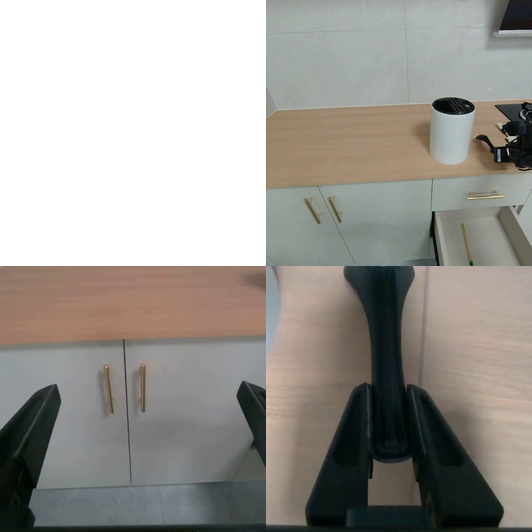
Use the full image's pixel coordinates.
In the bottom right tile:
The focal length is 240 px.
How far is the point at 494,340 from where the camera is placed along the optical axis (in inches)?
6.18

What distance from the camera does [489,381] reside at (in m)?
0.146

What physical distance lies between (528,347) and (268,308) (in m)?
0.162

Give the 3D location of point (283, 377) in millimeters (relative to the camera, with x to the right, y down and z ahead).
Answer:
(-70, -13, 139)

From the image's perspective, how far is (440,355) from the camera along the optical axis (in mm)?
151

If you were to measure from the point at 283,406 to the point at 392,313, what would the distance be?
0.265 ft

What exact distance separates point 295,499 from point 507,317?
6.53 inches

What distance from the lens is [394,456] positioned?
10.9 centimetres

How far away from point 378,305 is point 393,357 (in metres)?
0.032

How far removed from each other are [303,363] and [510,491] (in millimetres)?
132

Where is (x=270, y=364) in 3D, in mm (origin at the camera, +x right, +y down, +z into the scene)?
(-79, -21, 141)

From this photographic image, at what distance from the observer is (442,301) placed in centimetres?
16.6

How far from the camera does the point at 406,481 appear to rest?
130mm

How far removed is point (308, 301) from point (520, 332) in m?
0.138

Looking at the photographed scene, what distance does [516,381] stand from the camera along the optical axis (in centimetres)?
14.6

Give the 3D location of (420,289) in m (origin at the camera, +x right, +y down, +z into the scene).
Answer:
(0.014, -0.075, 0.167)

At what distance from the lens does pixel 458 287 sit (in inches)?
6.67

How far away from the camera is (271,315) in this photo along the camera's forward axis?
0.146m
